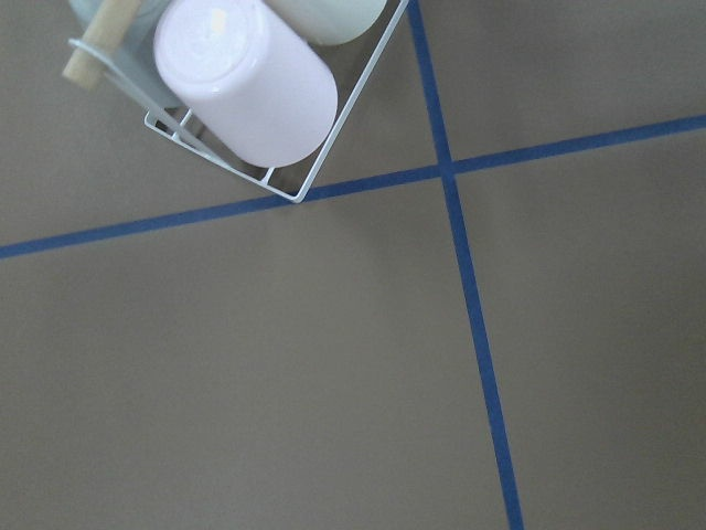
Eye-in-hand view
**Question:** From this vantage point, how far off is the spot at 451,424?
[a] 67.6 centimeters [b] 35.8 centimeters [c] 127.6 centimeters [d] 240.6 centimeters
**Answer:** b

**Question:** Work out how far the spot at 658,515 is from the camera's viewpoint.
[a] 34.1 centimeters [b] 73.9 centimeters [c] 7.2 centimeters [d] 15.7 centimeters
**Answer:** a

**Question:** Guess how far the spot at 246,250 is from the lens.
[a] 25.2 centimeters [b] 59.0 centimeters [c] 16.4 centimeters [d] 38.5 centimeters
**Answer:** d

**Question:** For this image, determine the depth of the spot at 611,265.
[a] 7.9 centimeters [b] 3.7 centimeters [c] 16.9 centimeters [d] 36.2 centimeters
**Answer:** d

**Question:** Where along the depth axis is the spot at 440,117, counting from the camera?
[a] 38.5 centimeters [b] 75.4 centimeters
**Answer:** a

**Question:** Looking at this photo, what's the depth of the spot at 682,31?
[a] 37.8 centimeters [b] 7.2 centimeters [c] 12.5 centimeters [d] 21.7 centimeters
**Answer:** a

